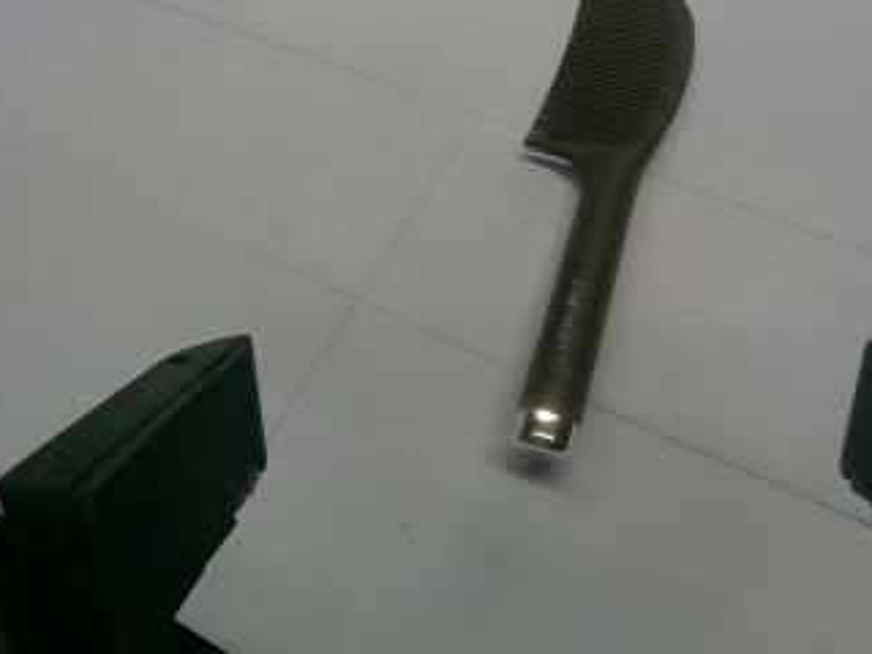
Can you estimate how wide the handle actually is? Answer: 1.8 centimetres
